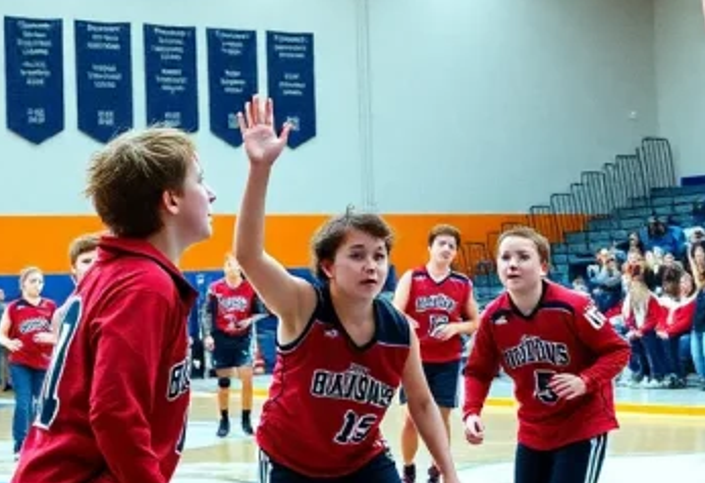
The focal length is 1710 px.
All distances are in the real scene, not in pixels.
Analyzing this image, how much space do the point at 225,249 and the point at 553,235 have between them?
631 centimetres

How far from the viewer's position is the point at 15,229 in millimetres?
27517

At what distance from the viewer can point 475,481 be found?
43.7 feet

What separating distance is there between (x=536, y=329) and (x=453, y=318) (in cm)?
510

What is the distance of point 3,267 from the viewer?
89.8ft

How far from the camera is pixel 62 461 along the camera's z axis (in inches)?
163

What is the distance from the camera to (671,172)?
108ft

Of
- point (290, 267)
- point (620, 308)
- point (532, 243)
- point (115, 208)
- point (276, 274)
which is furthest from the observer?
point (290, 267)

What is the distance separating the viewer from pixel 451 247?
1187cm

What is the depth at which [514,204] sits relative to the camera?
3197 centimetres

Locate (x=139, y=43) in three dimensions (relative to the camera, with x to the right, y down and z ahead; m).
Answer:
(-3.44, -3.21, 28.31)

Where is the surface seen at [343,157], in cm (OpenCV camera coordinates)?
(-15, -146, 3016)

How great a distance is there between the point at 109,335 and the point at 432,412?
7.75ft

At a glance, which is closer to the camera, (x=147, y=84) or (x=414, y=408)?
(x=414, y=408)

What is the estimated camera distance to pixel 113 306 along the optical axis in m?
4.08

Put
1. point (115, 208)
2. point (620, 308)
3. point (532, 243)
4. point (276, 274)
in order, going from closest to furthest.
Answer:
point (115, 208), point (276, 274), point (532, 243), point (620, 308)

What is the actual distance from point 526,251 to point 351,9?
23.5 meters

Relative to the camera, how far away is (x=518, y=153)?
3195 centimetres

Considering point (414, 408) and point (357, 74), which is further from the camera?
point (357, 74)

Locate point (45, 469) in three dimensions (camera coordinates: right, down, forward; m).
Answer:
(-0.73, 0.54, 4.14)

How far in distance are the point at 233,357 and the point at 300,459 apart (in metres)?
12.3

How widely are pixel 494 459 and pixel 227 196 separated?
572 inches

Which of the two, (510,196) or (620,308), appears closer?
(620,308)
